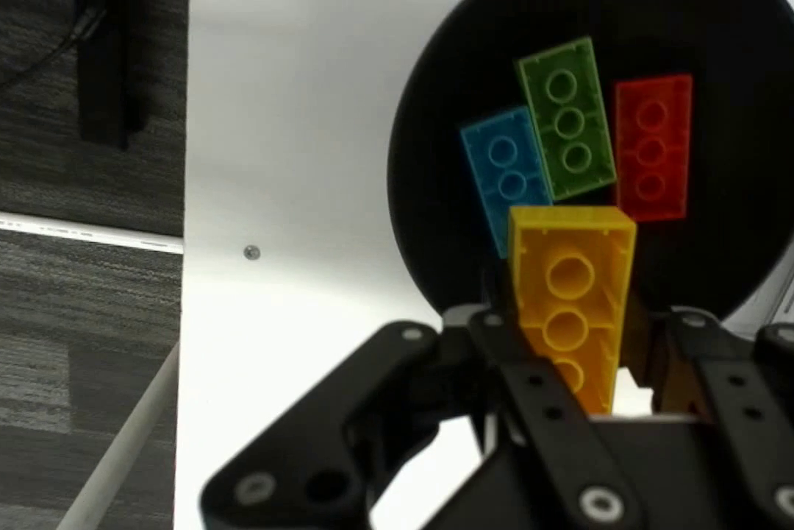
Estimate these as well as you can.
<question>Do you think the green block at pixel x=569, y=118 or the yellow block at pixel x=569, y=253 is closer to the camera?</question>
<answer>The yellow block.</answer>
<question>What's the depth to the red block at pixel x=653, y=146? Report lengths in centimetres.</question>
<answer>23.2 cm.</answer>
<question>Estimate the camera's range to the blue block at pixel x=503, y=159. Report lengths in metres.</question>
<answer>0.228 m.</answer>
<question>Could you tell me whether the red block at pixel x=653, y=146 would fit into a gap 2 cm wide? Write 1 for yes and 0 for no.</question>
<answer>0</answer>
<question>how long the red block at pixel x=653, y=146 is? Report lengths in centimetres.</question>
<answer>6.1 cm.</answer>
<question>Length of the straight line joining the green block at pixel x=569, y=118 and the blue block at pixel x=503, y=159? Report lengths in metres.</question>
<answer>0.033 m.</answer>
